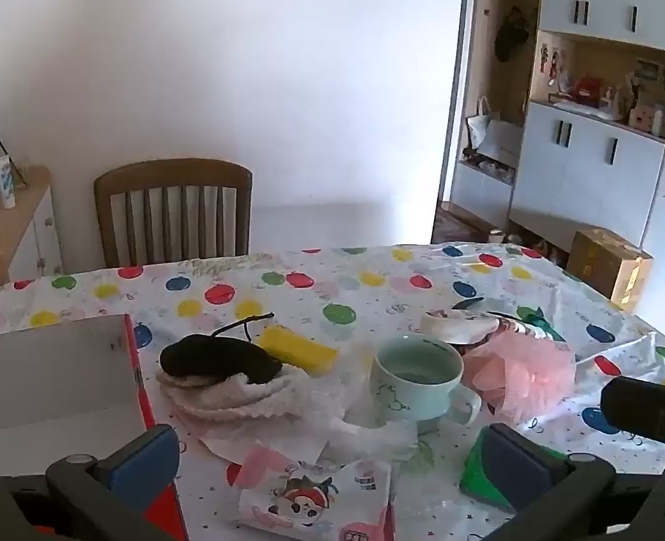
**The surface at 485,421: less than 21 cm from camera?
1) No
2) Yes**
1)

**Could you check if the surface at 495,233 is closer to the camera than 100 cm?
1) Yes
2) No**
2)

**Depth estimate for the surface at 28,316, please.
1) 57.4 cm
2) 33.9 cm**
1)

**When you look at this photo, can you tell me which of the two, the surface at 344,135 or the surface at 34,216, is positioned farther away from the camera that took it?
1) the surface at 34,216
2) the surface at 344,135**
2)

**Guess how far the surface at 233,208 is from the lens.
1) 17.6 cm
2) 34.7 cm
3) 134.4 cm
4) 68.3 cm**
3)

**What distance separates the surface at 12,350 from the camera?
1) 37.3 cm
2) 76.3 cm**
1)

